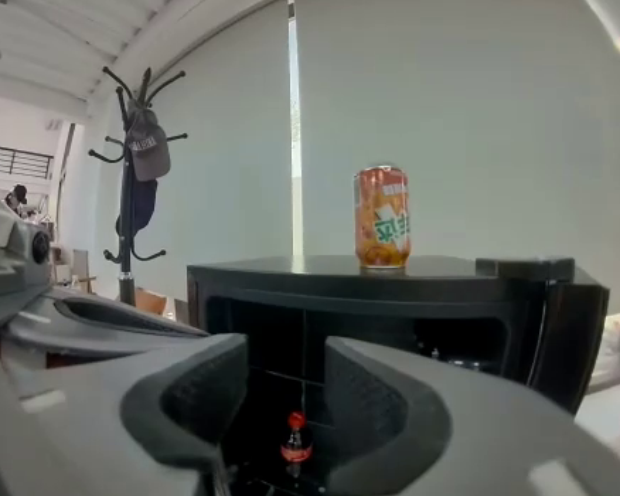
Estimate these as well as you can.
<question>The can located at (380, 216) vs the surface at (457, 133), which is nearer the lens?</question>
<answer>the can located at (380, 216)</answer>
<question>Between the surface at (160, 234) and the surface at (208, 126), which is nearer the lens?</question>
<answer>the surface at (208, 126)</answer>
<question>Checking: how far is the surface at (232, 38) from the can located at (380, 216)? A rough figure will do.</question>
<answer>152 cm</answer>
